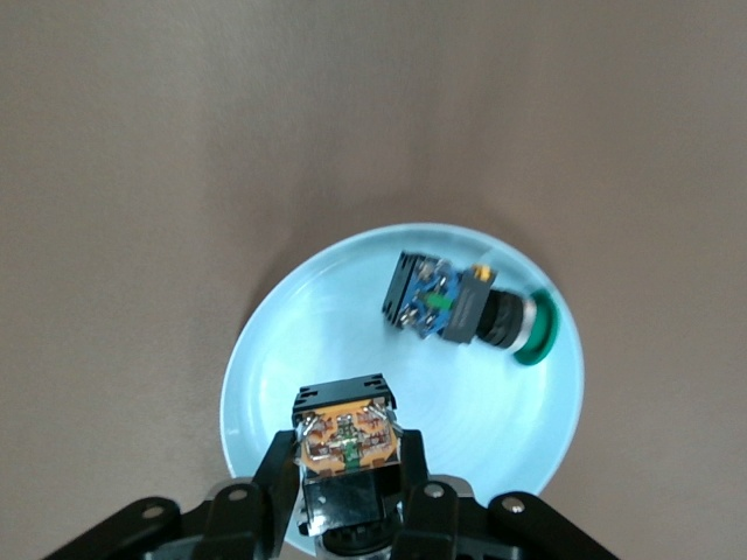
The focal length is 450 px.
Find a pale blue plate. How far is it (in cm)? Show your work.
Location: (306, 338)
Edge pixels: (239, 339), (582, 376)
Span in pixels = sqrt((582 - 239)**2 + (376 - 339)**2) = 345 px
Physical span ~ 17.4 cm
Depth = focal length * physical span / span in pixels = 450 * 17.4 / 345 = 22.7 cm
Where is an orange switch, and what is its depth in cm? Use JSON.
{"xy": [346, 435], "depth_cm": 15.2}
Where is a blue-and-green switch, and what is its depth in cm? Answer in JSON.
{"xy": [462, 307], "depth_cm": 20.2}
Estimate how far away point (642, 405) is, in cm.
27.3
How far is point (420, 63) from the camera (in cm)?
20.9
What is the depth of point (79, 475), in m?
0.221
